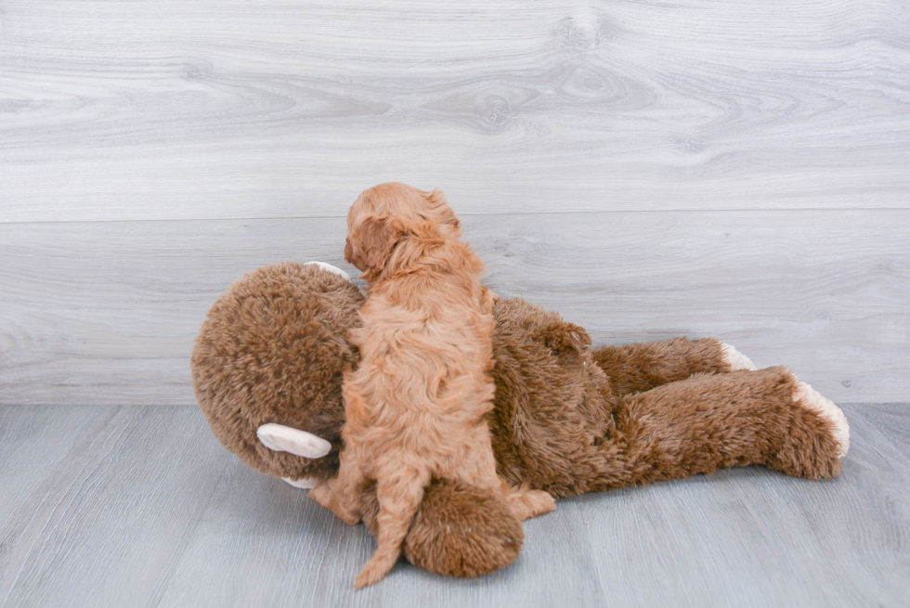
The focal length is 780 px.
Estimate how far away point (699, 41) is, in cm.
74.7
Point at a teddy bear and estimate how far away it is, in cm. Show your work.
Location: (530, 415)
Opposite edges: (196, 378), (846, 443)
Apparent size = sqrt((846 - 196)^2 + (443 - 378)^2) = 653 px
Physical size ≈ 57.1 cm
Depth = focal length * physical size / apparent size = 780 * 57.1 / 653 = 68.2 cm
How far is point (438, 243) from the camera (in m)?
0.663
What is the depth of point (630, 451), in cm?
69.5
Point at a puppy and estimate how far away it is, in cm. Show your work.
Location: (416, 369)
Opposite edges: (380, 578), (416, 188)
Apparent size = sqrt((416 - 380)^2 + (578 - 188)^2) = 392 px
Physical size ≈ 31.7 cm
Depth = focal length * physical size / apparent size = 780 * 31.7 / 392 = 63.1 cm
